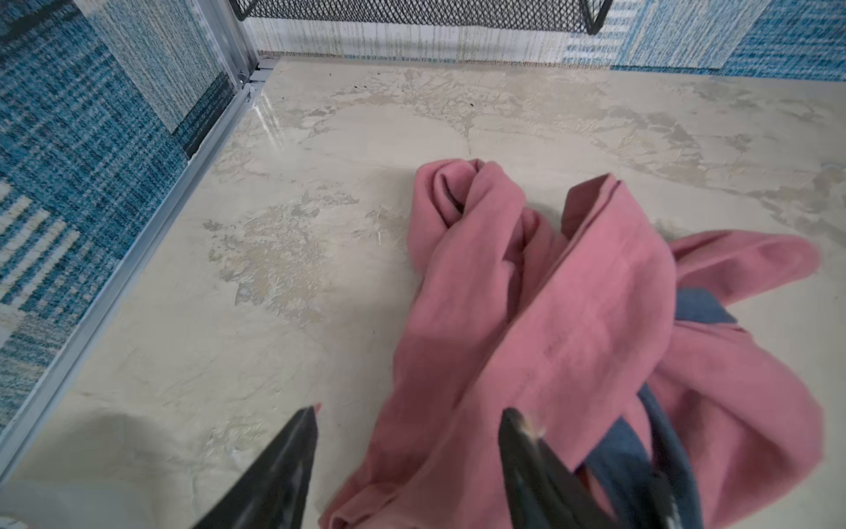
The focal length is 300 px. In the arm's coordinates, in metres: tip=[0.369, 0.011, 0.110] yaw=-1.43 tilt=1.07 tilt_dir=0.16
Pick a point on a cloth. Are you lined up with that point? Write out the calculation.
Cloth: pixel (572, 321)
Spot straight below the gripper: (408, 449)
Error right in the image ≈ 0.065 m
Error up in the image ≈ 0.033 m
Image right, in the arm's axes = (cos(yaw), sin(yaw)) = (cos(-1.43), sin(-1.43)) = (0.140, -0.990)
Image up, in the arm's axes = (-sin(yaw), cos(yaw)) = (0.990, 0.140)
Move = error right × image right + error up × image up = 0.065 × (0.140, -0.990) + 0.033 × (0.990, 0.140) = (0.042, -0.060) m
Goal = tip + move = (0.369, 0.011) + (0.042, -0.060) = (0.411, -0.049) m
Length of the move = √(0.042² + (-0.060)²) = 0.073 m
Lined up (within 0.02 m)? 0.073 ≥ 0.02, so no
